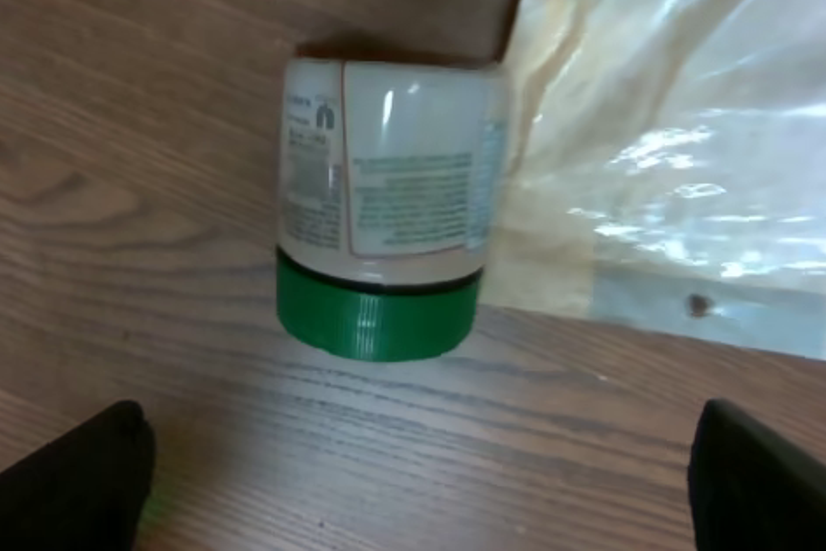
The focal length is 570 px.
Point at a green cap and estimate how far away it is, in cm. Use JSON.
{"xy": [378, 326], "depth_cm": 15.3}
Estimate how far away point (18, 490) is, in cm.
6.6
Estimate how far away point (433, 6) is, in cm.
19.0
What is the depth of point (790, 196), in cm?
17.1
